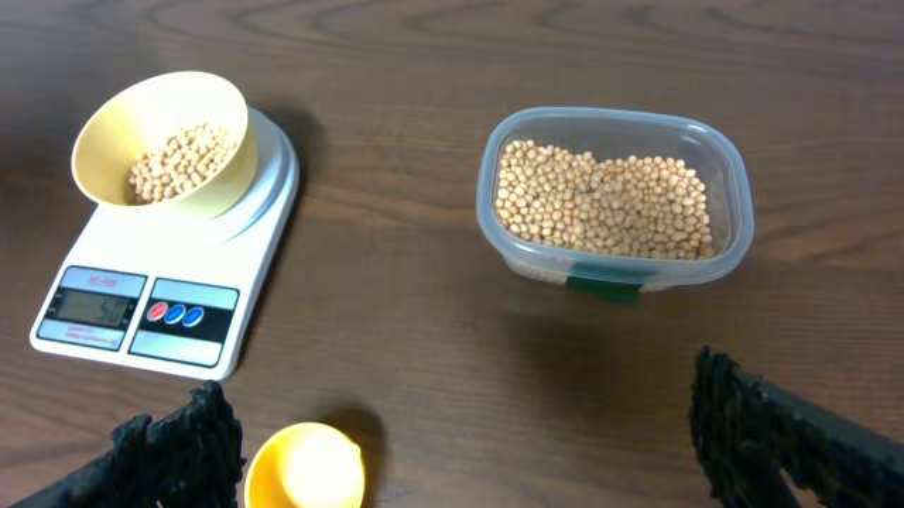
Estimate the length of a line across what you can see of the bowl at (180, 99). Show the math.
True size ≈ 12.1 cm
Edge pixels: (75, 145), (254, 145)
Apparent size = 254 − 75 = 179 px
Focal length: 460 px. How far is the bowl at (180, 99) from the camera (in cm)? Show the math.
Depth = focal length × true size / apparent size = 460 × 12.1 / 179 = 31.1 cm
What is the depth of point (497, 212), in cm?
28.4
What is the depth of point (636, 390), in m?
0.291
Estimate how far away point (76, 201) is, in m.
0.394
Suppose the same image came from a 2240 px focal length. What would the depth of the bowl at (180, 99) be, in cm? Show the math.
Depth = focal length × true size / apparent size = 2240 × 12.1 / 179 = 151.4 cm
